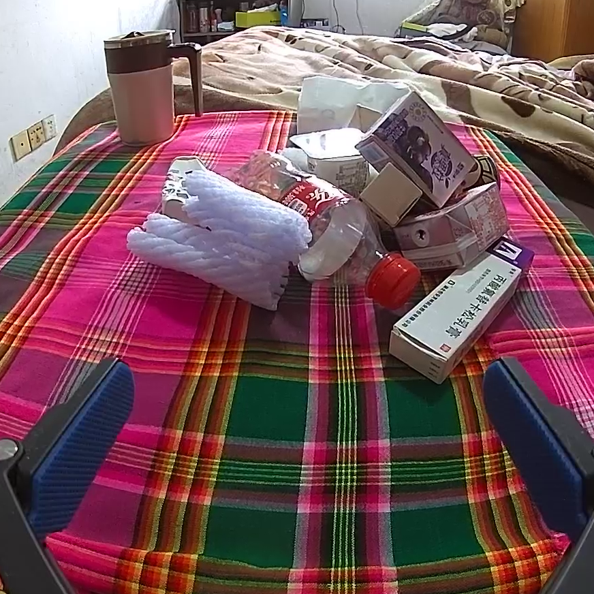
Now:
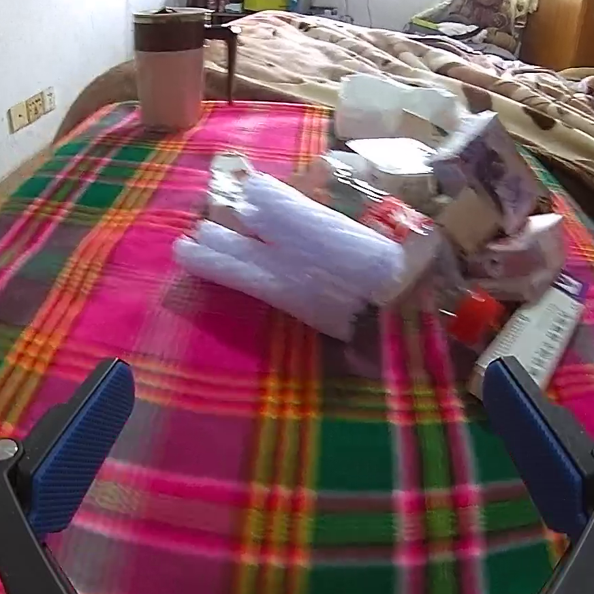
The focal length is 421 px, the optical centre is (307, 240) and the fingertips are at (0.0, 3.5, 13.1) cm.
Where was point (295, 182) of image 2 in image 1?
[237, 175]
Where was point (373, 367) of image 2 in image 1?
[298, 333]
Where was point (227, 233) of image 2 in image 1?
[170, 222]
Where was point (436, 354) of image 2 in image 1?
[362, 321]
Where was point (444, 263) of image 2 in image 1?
[367, 236]
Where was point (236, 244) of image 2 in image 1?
[177, 230]
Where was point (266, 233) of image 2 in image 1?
[201, 219]
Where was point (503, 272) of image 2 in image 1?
[429, 241]
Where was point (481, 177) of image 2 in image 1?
[403, 153]
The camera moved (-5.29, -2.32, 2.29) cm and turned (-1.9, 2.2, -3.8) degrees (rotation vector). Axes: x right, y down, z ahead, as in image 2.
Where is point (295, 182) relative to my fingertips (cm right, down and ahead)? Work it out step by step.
Same point in image 1: (237, 175)
Lens distortion: small
Corrected for the turn = (237, 175) rotated by (1.9, -2.2, 3.8) degrees = (225, 155)
Disparity in x = 225 - 295 = -70 px
Pixels from centre = 225 - 307 = -82 px
Depth = (focal length · move right - pixels from centre · move ahead) / disparity = (421 · (-5.29) - (-82) · 2.29) / (-70) = (-2227.09 - (-187.78)) / (-70) = -2039.31 / (-70) = 29.1 cm
Right of the camera = (x - centre x) · depth / focal length = (295 - 307) · 29.1 / 421 = -0.8 cm
Down from the camera = (y - centre y) · depth / focal length = (182 - 240) · 29.1 / 421 = -4.0 cm
From the fingertips = (right, down, depth) - fingertips = (-0.8, -4.0, 29.1) - (0.0, 3.5, 13.1) = (-0.8, -7.5, 16.0) cm
Between the fingers? no
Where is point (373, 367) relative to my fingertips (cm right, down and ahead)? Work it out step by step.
Same point in image 1: (298, 333)
Lens distortion: small
Corrected for the turn = (298, 333) rotated by (1.9, -2.2, 3.8) degrees = (276, 317)
Disparity in x = 276 - 373 = -97 px
Pixels from centre = 276 - 307 = -31 px
Depth = (focal length · move right - pixels from centre · move ahead) / disparity = (421 · (-5.29) - (-31) · 2.29) / (-97) = (-2227.09 - (-70.99)) / (-97) = -2156.1 / (-97) = 22.2 cm
Right of the camera ≈ 3.7 cm
Down from the camera ≈ 7.0 cm
From the fingertips = (right, down, depth) - fingertips = (3.7, 7.0, 22.2) - (0.0, 3.5, 13.1) = (3.7, 3.5, 9.1) cm
Between the fingers? no
